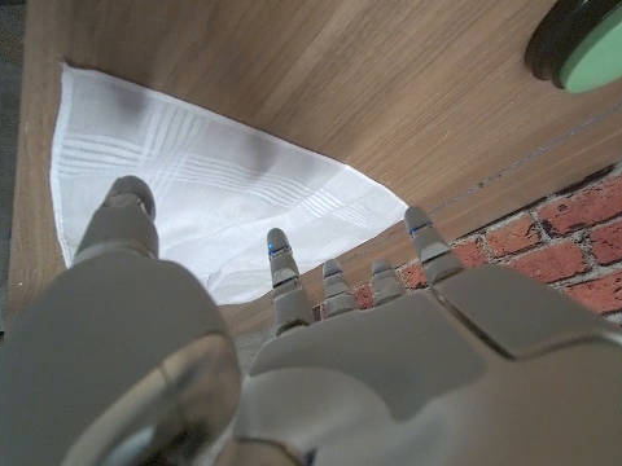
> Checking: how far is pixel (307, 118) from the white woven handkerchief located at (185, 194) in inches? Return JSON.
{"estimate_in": 4.5}
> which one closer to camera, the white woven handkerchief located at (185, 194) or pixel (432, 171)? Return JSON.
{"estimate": "white woven handkerchief located at (185, 194)"}
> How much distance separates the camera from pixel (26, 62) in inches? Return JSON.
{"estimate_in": 4.7}
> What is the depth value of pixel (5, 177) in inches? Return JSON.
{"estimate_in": 29.2}
